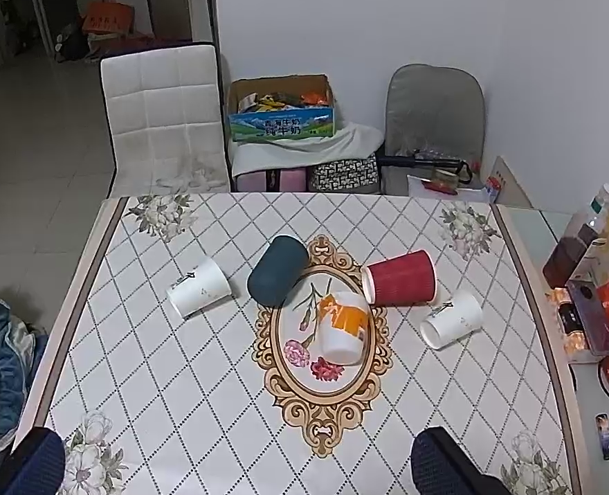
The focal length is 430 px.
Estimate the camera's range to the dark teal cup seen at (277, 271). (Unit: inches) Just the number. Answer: 26.8
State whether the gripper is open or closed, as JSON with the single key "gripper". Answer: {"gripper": "open"}
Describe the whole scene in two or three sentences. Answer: Several cups lie tipped over on a table with a diamond-patterned, floral cloth. Behind the table are a white padded chair, a grey chair and an open cardboard box full of items. More objects, including a bottle of dark liquid, sit along the right side.
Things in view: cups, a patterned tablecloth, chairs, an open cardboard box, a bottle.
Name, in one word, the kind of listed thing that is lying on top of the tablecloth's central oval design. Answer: Cups
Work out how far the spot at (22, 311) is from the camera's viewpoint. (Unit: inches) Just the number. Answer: 57.7
